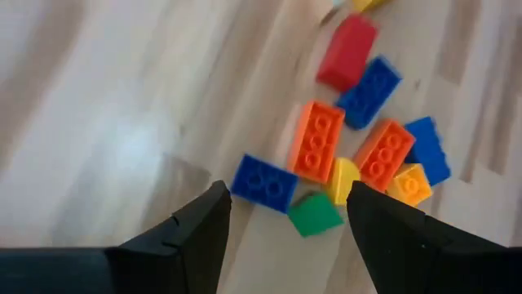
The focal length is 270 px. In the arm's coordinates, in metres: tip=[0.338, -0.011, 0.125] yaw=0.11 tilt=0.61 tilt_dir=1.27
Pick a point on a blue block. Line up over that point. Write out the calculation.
Blue block: at (265, 184)
Spot straight below the gripper: (244, 198)
Gap right in the image ≈ 0.016 m
Gap up in the image ≈ 0.011 m
Image right, in the arm's axes = (cos(yaw), sin(yaw)) = (cos(0.11), sin(0.11)) = (0.994, 0.110)
Image up, in the arm's axes = (-sin(yaw), cos(yaw)) = (-0.110, 0.994)
Move = gap right * image right + gap up * image up = 0.016 * (0.994, 0.110) + 0.011 * (-0.110, 0.994) = (0.015, 0.013) m
Target = tip + move = (0.338, -0.011) + (0.015, 0.013) = (0.353, 0.002) m
Distance to move = sqrt(0.015^2 + 0.013^2) = 0.01985 m
Lined up before moving (within 0.02 m)? 0.01985 < 0.02, so yes
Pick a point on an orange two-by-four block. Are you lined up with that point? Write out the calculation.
Orange two-by-four block: at (311, 158)
Spot straight below the gripper: (244, 198)
Gap right in the image ≈ 0.056 m
Gap up in the image ≈ 0.032 m
Image right, in the arm's axes = (cos(yaw), sin(yaw)) = (cos(0.11), sin(0.11)) = (0.994, 0.110)
Image up, in the arm's axes = (-sin(yaw), cos(yaw)) = (-0.110, 0.994)
Move = gap right * image right + gap up * image up = 0.056 * (0.994, 0.110) + 0.032 * (-0.110, 0.994) = (0.052, 0.038) m
Target = tip + move = (0.338, -0.011) + (0.052, 0.038) = (0.390, 0.027) m
Distance to move = sqrt(0.052^2 + 0.038^2) = 0.064 m
Lined up (within 0.02 m)? 0.064 >= 0.02, so no
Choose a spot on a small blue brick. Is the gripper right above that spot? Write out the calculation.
Small blue brick: at (426, 154)
Spot straight below the gripper: (244, 198)
Gap right in the image ≈ 0.174 m
Gap up in the image ≈ 0.041 m
Image right, in the arm's axes = (cos(yaw), sin(yaw)) = (cos(0.11), sin(0.11)) = (0.994, 0.110)
Image up, in the arm's axes = (-sin(yaw), cos(yaw)) = (-0.110, 0.994)
Move = gap right * image right + gap up * image up = 0.174 * (0.994, 0.110) + 0.041 * (-0.110, 0.994) = (0.168, 0.060) m
Target = tip + move = (0.338, -0.011) + (0.168, 0.060) = (0.506, 0.049) m
Distance to move = sqrt(0.168^2 + 0.060^2) = 0.178 m
Lined up (within 0.02 m)? 0.178 >= 0.02, so no
